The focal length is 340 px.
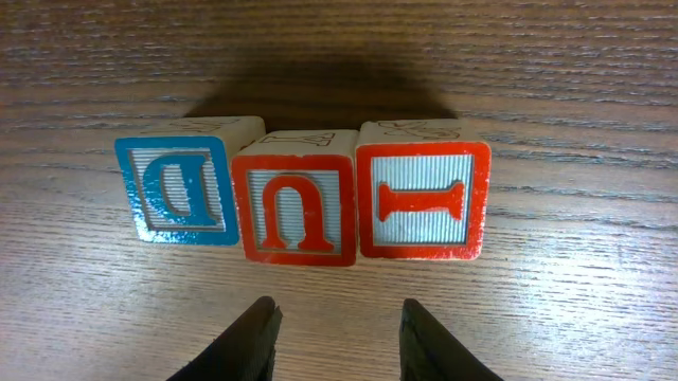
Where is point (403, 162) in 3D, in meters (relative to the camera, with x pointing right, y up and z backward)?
(0.015, 0.006, -0.078)

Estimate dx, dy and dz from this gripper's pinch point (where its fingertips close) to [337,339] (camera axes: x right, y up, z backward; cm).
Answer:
(0.1, -2.6, -4.3)

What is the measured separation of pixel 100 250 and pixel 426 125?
13.5 cm

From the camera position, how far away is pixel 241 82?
0.353ft

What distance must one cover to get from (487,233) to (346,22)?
3.15 inches

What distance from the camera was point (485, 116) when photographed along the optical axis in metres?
0.101

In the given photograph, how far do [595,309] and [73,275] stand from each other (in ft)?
0.671

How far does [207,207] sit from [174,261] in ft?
0.200

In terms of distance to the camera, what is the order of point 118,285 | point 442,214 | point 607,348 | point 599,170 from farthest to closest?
point 118,285
point 607,348
point 599,170
point 442,214

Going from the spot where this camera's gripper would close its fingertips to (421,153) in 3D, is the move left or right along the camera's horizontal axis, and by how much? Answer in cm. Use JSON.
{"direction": "right", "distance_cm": 1.9}

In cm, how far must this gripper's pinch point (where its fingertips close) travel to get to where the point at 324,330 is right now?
4.8

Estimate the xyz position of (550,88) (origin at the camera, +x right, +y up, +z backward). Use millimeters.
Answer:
(61, 29, -97)

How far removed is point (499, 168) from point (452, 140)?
40 millimetres

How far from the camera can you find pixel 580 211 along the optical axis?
0.107 meters

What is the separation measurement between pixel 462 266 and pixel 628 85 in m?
0.071

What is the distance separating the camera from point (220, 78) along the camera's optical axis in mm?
108

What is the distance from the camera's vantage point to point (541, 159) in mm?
104

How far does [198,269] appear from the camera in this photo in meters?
0.135

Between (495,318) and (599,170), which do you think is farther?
(495,318)

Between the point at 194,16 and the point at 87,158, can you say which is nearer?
the point at 194,16

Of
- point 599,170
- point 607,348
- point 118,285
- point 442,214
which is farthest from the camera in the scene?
point 118,285

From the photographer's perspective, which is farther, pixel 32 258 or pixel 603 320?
pixel 32 258

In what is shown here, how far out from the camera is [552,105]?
0.321 feet

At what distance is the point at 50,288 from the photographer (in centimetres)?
15.0

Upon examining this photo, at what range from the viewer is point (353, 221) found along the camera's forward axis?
0.276 ft

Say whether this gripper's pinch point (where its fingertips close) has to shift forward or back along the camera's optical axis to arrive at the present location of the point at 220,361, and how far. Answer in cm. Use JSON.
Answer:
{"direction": "back", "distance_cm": 3.5}

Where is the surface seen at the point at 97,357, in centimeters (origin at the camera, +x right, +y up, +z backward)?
(-11.3, -8.0, -16.1)
